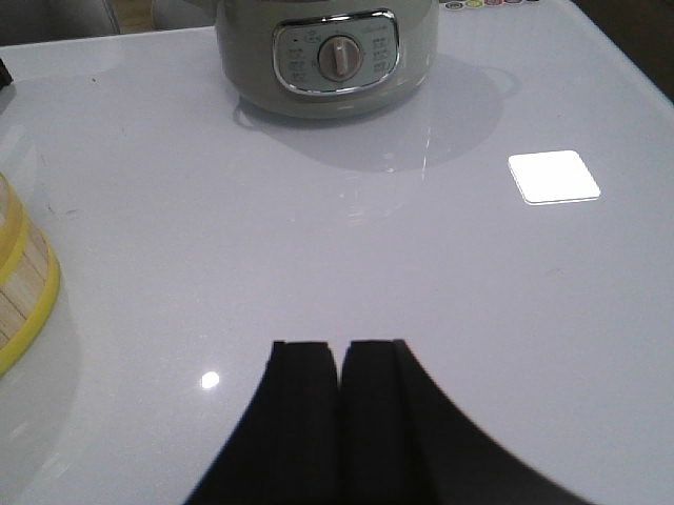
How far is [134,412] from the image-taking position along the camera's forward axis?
0.34 meters

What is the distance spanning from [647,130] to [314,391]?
54.6 cm

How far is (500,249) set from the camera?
41.9 cm

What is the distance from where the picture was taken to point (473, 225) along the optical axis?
0.44 meters

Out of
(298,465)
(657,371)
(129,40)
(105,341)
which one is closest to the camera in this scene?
(298,465)

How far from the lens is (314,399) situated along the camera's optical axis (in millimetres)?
93

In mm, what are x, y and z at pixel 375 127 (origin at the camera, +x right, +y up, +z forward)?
(45, 121, 557)

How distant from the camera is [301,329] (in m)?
0.38

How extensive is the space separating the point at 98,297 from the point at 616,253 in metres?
0.41

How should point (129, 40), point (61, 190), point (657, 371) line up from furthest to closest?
point (129, 40) → point (61, 190) → point (657, 371)

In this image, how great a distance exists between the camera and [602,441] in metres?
0.31

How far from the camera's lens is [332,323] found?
14.86 inches

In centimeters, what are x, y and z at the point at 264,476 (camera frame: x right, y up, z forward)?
(-0.9, -3.3, 7.2)

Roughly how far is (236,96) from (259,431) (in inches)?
23.23

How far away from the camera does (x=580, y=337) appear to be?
0.36 metres

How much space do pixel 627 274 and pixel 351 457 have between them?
0.38 metres

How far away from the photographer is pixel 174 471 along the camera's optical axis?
314mm

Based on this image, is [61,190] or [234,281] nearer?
[234,281]

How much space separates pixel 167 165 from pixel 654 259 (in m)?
0.45

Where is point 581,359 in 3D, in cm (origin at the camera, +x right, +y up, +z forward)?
(16.4, -7.9, 34.6)

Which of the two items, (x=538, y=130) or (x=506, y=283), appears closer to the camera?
(x=506, y=283)

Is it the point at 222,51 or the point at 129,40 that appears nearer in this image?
the point at 222,51

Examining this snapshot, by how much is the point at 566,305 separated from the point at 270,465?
0.35 m
